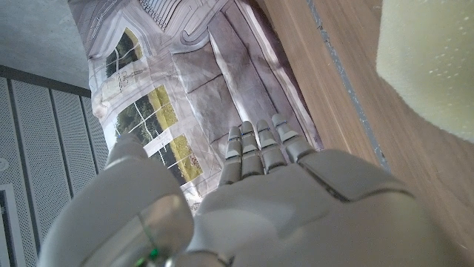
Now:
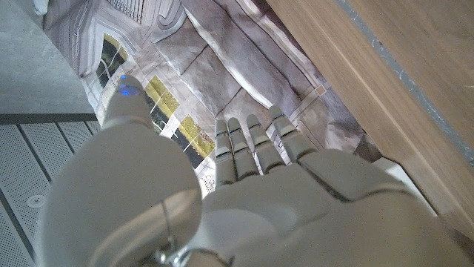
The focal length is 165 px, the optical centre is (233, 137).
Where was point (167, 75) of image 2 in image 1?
[174, 88]
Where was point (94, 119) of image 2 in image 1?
[89, 96]
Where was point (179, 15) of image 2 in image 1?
[202, 38]
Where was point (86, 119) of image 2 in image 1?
[81, 94]
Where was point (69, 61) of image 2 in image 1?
[83, 39]
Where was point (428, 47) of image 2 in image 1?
[427, 187]
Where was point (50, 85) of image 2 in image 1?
[57, 52]
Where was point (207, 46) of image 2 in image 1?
[220, 75]
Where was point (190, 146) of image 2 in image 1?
[176, 165]
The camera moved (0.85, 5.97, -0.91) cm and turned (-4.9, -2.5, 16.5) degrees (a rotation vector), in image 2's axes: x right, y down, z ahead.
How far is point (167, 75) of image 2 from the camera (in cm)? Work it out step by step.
Match in image 1: (174, 88)
Lens distortion: small, but non-square pixels can throw off triangulation
Estimated depth ~ 60.9 cm
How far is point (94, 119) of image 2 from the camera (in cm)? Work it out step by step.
Match in image 1: (89, 96)
Lens distortion: small
With the camera's turn undone = (89, 96) rotated by (4.9, 2.5, -16.5) degrees = (92, 124)
Shift in y = 124 - 119 = 5 px, too small to triangulate
Estimated depth ~ 150.8 cm
